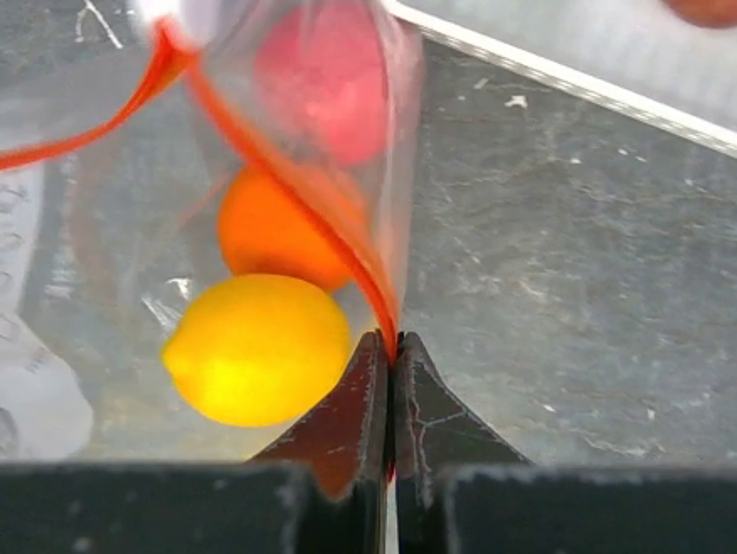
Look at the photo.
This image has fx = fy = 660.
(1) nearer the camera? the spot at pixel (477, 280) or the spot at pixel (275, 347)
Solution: the spot at pixel (275, 347)
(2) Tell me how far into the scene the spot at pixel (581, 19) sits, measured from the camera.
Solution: It's 0.347 m away.
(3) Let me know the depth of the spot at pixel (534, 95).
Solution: Close to 0.358 m.
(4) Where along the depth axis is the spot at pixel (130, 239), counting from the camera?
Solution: Roughly 0.401 m.
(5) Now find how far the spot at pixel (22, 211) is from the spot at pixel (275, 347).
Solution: It's about 0.227 m.
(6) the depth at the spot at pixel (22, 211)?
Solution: Looks like 0.409 m.
